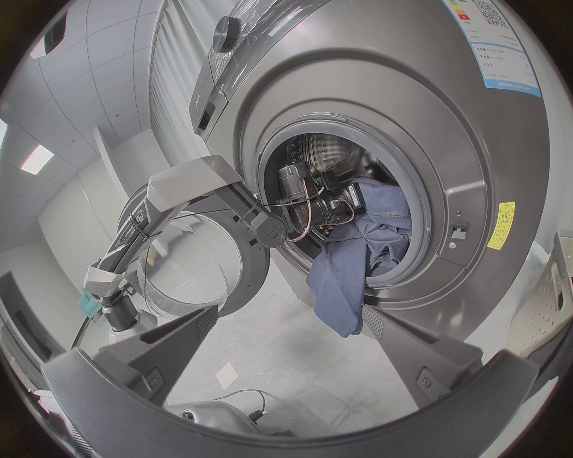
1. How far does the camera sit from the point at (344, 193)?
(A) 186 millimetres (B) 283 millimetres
(B)
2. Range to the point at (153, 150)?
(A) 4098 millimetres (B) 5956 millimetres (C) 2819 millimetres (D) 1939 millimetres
(C)
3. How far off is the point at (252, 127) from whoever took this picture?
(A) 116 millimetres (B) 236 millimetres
(B)
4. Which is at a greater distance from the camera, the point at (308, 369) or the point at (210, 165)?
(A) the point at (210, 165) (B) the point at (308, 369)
(B)
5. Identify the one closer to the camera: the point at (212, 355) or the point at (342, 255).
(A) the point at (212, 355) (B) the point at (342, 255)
(B)
